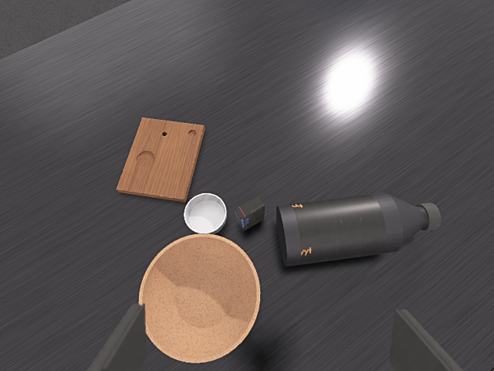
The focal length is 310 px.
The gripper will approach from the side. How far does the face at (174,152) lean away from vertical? ~90°
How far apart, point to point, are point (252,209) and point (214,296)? ~11 centimetres
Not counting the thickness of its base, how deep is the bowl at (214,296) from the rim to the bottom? ~3 centimetres
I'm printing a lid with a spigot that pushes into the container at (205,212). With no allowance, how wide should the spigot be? ~5 centimetres
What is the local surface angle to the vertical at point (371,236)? ~54°
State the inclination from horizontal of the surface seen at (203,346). ~47°
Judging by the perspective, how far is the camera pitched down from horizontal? ~66°
